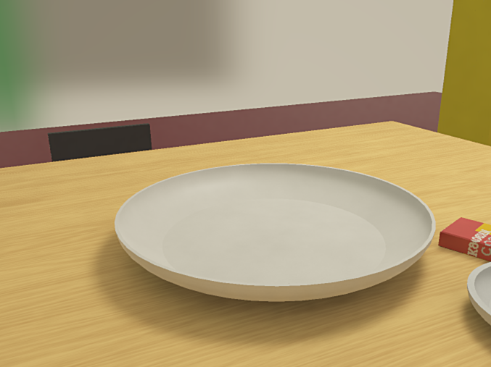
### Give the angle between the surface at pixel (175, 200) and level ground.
~35 deg

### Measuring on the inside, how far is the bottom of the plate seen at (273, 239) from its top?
~1.0 inches

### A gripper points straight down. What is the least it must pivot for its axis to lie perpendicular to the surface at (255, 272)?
~0 deg

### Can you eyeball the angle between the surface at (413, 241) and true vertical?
~56 deg

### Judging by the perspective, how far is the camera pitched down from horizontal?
~19 deg

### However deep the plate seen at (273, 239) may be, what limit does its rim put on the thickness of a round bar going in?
~9.1 inches

